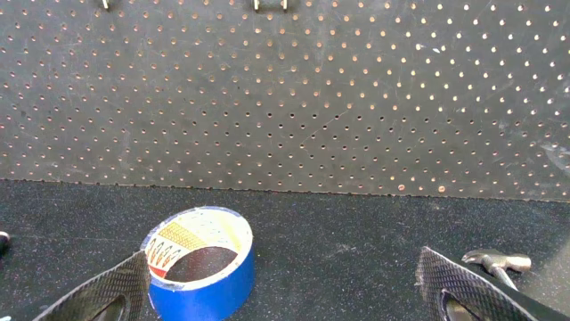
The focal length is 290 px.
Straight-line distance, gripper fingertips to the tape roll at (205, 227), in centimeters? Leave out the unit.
20.0
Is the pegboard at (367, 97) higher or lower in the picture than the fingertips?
higher
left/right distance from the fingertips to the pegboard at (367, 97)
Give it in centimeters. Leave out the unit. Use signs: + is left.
-8.7
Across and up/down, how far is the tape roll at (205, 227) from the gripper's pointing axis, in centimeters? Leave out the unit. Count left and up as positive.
7.9, -11.5
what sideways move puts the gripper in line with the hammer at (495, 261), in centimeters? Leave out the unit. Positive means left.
-19.2
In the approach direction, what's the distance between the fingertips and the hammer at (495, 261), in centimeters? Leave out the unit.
12.1
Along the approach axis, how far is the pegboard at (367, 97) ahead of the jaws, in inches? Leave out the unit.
9.6
